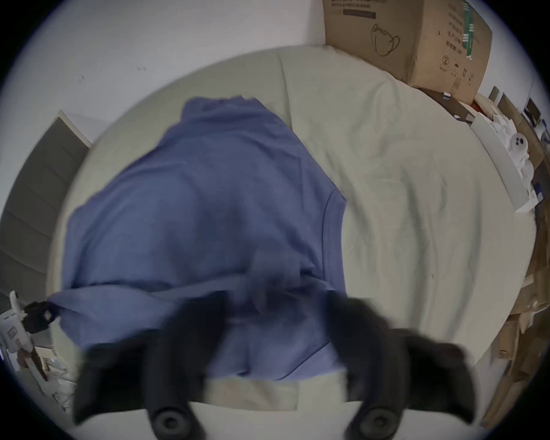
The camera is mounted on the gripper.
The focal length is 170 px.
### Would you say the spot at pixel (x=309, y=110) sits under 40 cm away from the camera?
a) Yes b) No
a)

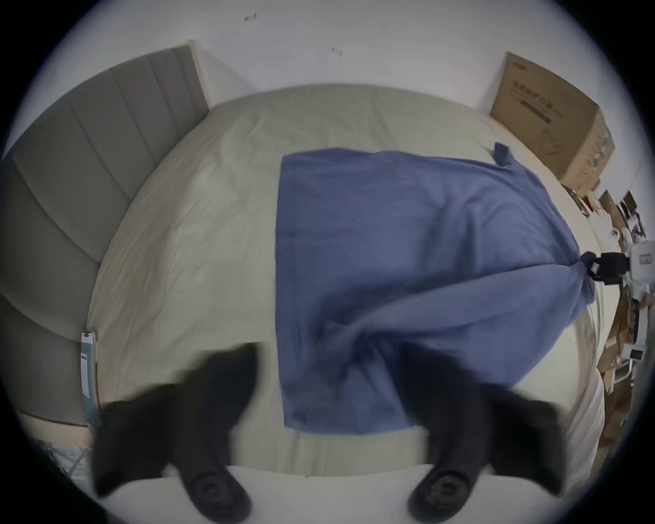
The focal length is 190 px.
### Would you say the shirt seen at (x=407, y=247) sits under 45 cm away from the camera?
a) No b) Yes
b)

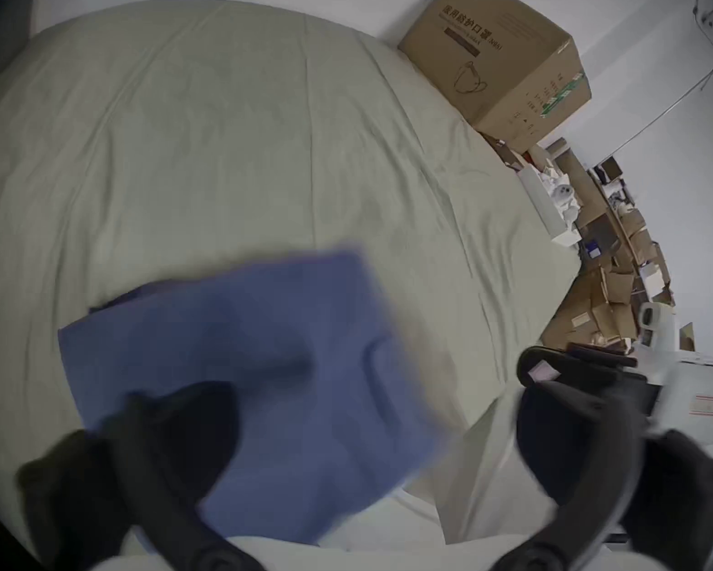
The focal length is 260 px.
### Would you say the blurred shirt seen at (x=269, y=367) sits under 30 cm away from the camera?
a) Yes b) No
a)

